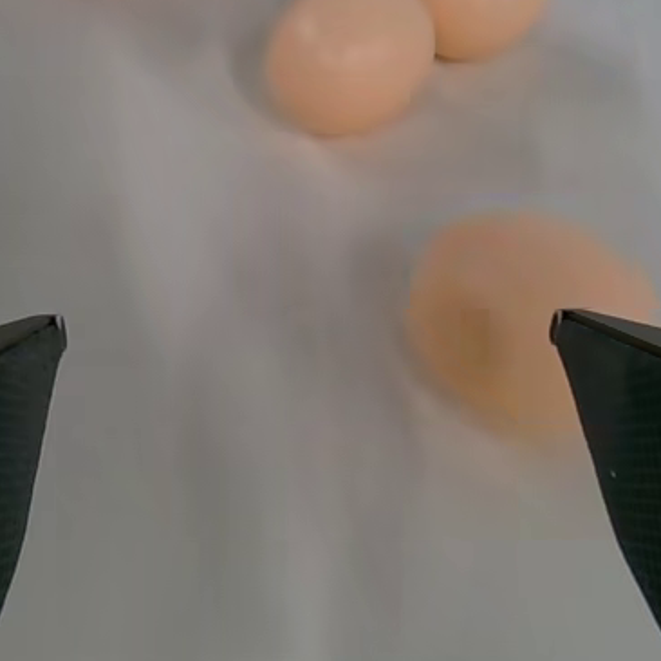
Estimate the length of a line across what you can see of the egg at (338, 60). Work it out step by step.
True size ≈ 4.6 cm
Edge pixels: (270, 91), (430, 20)
Size in the image = √((430 − 270)² + (91 − 20)²) = 175 px
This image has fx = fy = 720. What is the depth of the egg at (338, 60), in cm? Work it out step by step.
Depth = focal length × true size ÷ size in the image = 720 × 4.6 ÷ 175 = 18.9 cm
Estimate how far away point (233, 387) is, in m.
0.148
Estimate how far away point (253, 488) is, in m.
0.137
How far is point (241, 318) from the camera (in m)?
0.157
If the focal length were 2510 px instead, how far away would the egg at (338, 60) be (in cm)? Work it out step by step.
Depth = focal length × true size ÷ size in the image = 2510 × 4.6 ÷ 175 = 66.0 cm
